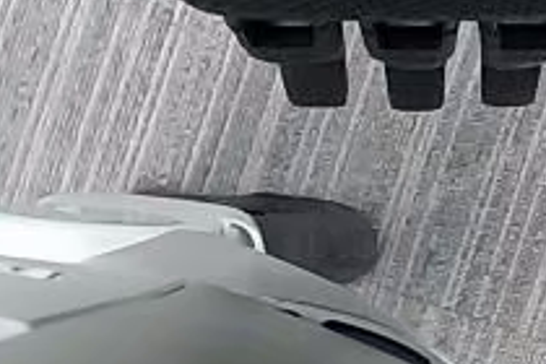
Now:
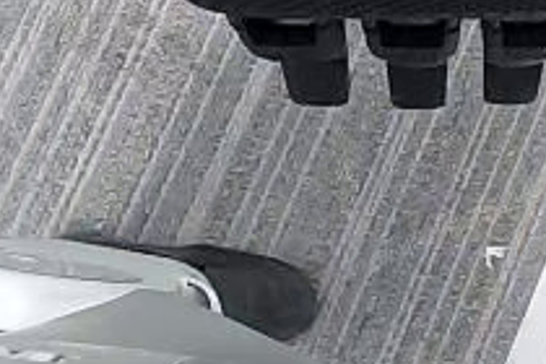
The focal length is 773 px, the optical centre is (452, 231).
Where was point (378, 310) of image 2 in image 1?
[441, 247]
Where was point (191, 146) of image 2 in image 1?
[244, 96]
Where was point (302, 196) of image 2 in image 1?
[356, 137]
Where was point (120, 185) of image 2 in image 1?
[181, 140]
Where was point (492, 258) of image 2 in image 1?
out of view
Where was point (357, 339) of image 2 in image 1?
[422, 277]
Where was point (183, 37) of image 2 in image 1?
out of view
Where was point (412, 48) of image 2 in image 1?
on the gripper
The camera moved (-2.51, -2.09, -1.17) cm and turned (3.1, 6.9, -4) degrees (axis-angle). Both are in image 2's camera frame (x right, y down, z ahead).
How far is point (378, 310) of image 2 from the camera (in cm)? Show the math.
Match in image 1: (441, 247)
Lens distortion: small
Without the rotation = (441, 247) rotated by (-3.1, -6.9, 4) degrees = (345, 285)
Parallax in x = 345 − 378 = -33 px
Pixels from centre = 345 − 452 = -107 px
Depth = (focal length × move right − pixels from centre × move ahead) ÷ parallax = (773 × (-2.51) − (-107) × (-1.17)) ÷ (-33) = (-1940.23 − 125.19) ÷ (-33) = -2065.42 ÷ (-33) = 62.6 cm
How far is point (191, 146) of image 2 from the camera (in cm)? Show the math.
Match in image 1: (244, 96)
Lens distortion: small
Without the rotation = (244, 96) rotated by (-3.1, -6.9, 4) degrees = (152, 116)
Parallax in x = 152 − 191 = -39 px
Pixels from centre = 152 − 452 = -300 px
Depth = (focal length × move right − pixels from centre × move ahead) ÷ parallax = (773 × (-2.51) − (-300) × (-1.17)) ÷ (-39) = (-1940.23 − 351) ÷ (-39) = -2291.23 ÷ (-39) = 58.7 cm
